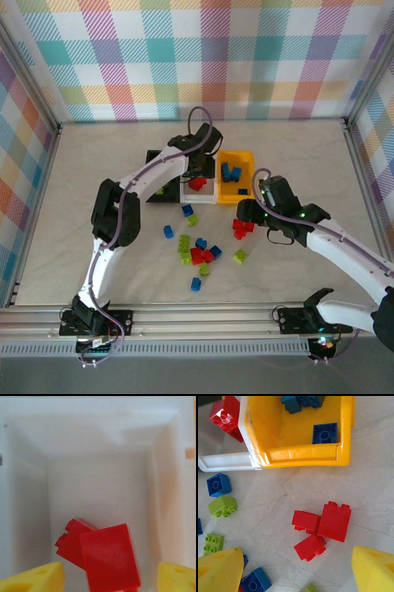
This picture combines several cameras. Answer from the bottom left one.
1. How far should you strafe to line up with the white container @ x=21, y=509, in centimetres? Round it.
left: 6 centimetres
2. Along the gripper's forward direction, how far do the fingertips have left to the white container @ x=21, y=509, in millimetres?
33 millimetres
